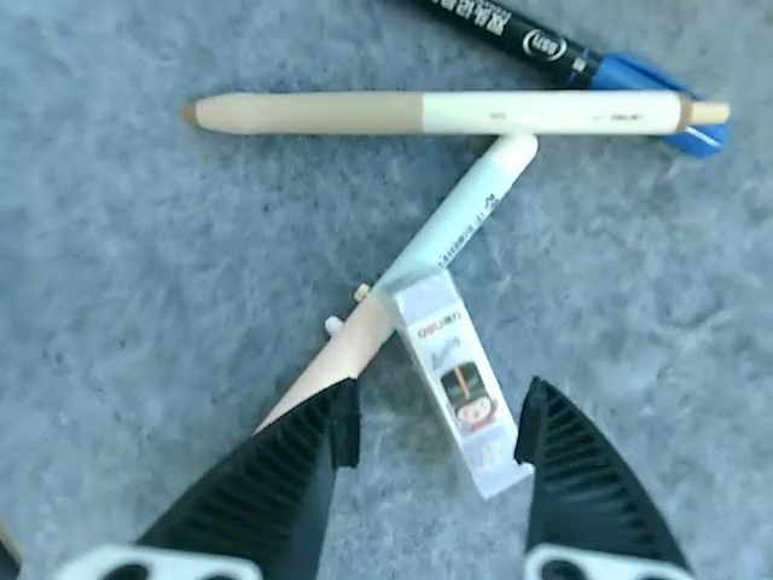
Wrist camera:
what's the real distance the beige pen at (435, 112) to the small white eraser box at (465, 399)
Tell me briefly.
~75 mm

Can you estimate how long the beige pen at (435, 112) is? Tell me briefly.
Roughly 146 mm at its longest.

